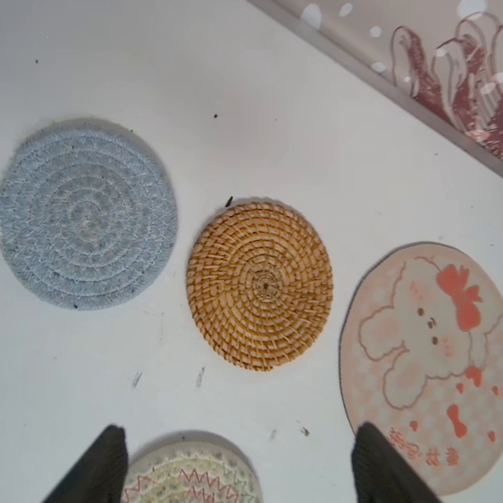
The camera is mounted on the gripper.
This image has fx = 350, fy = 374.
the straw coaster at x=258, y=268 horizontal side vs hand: right
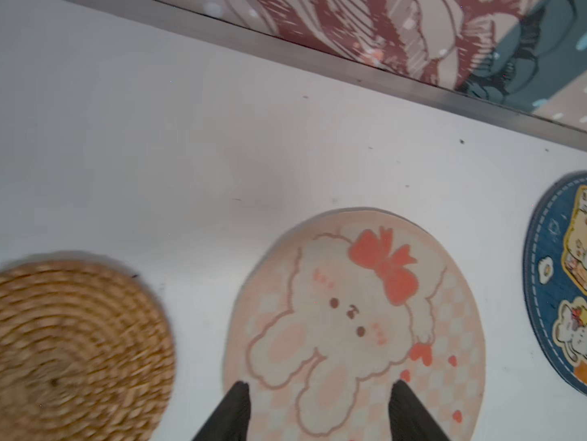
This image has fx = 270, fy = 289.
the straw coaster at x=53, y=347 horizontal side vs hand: left
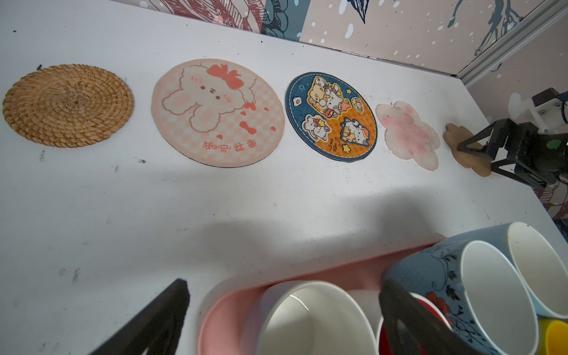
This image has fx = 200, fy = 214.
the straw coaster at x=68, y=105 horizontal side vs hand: left
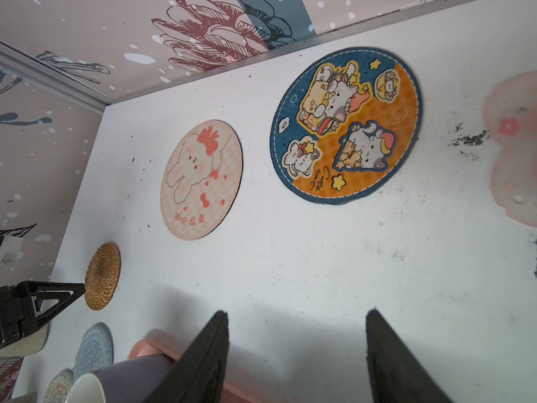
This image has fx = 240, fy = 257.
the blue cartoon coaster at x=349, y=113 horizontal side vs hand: right
